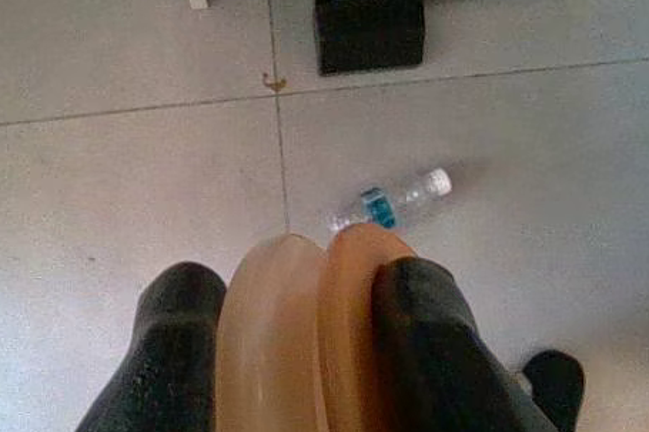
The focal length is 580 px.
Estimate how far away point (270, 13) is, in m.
0.63
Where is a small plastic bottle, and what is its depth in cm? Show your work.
Position in the image: (391, 206)
Edges: (328, 224), (451, 188)
Span in the image = √((451 − 328)² + (224 − 188)²) = 128 px
True span ≈ 13.7 cm
Distance from the camera = focal length × true span ÷ span in the image = 580 × 13.7 ÷ 128 = 62.1 cm
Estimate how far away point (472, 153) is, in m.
0.62
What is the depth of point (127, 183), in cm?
66.3
